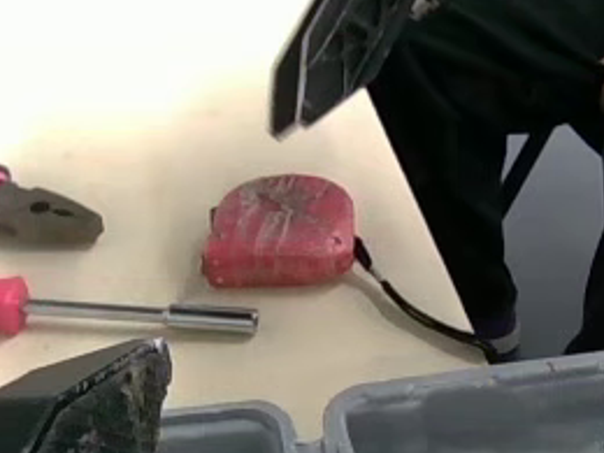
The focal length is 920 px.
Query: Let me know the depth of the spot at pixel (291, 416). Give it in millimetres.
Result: 296
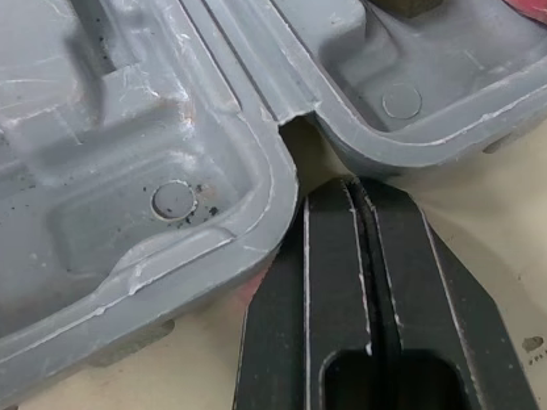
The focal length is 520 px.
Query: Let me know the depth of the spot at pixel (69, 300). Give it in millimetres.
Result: 90
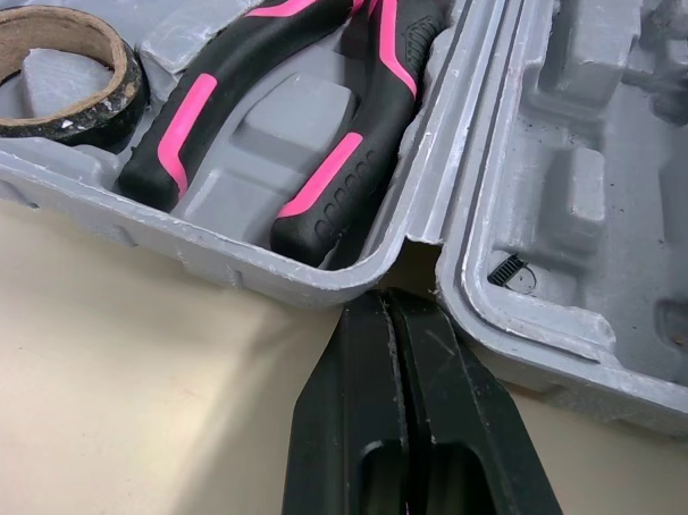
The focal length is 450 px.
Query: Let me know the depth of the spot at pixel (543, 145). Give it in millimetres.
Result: 118
